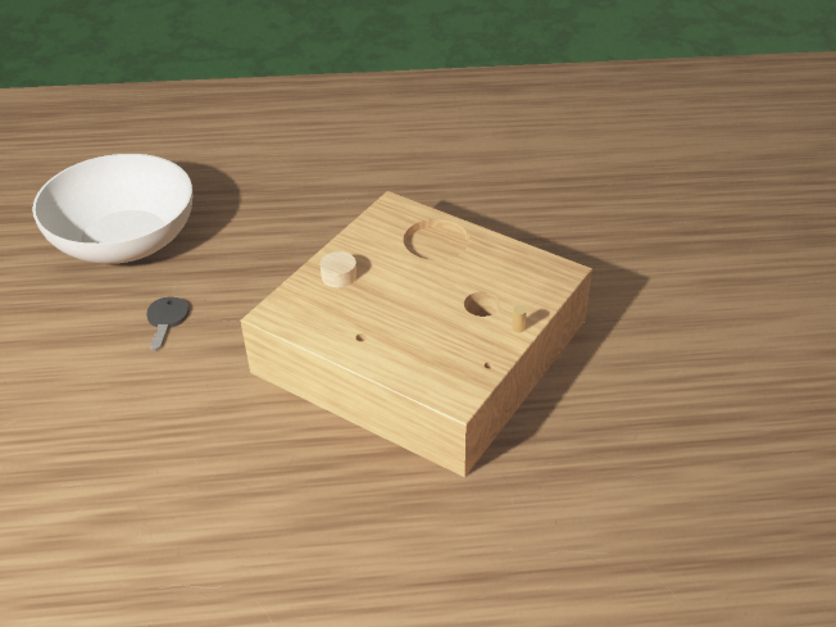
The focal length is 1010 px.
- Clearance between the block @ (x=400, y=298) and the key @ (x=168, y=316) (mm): 57
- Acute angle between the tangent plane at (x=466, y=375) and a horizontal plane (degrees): 0
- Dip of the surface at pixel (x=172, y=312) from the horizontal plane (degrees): 1
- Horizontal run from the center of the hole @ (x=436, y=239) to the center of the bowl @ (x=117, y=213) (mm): 208
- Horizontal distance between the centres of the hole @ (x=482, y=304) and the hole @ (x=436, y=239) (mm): 63
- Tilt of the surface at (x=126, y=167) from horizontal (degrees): 74
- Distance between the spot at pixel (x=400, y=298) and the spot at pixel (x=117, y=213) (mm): 231
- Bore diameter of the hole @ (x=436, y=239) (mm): 39
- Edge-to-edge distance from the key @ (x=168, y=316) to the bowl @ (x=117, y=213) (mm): 30
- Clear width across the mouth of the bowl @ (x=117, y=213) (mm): 93
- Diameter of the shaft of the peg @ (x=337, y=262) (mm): 20
